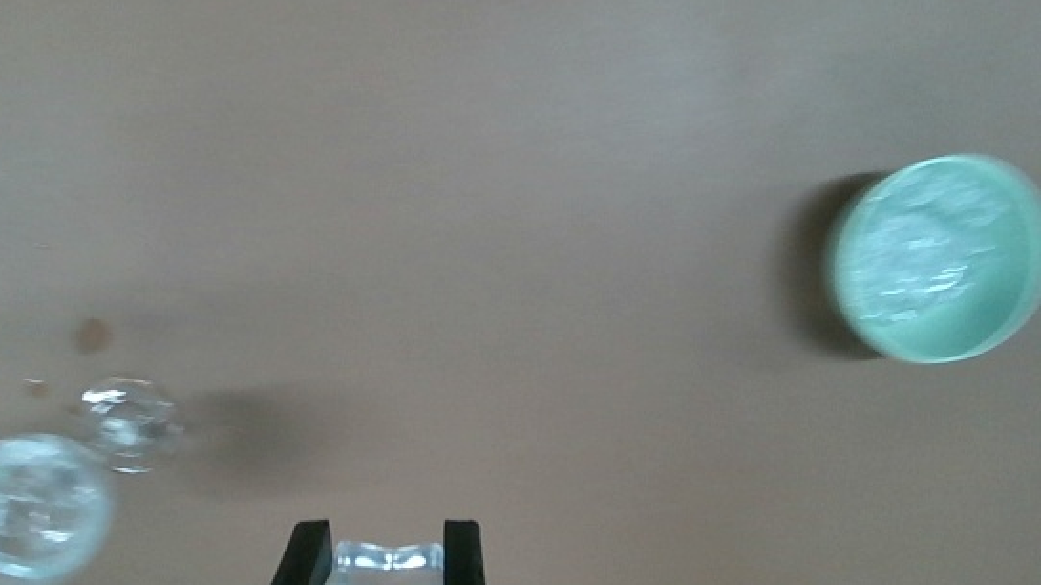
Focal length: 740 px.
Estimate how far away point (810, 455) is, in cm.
54.7
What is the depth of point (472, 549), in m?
0.14
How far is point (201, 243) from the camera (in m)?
0.51
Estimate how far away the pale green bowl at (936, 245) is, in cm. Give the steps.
Real size ≈ 13.4 cm
Edges: (934, 159), (934, 362)
Apparent size = 362 - 159 = 203 px
Depth = focal length * real size / apparent size = 740 * 13.4 / 203 = 48.8 cm
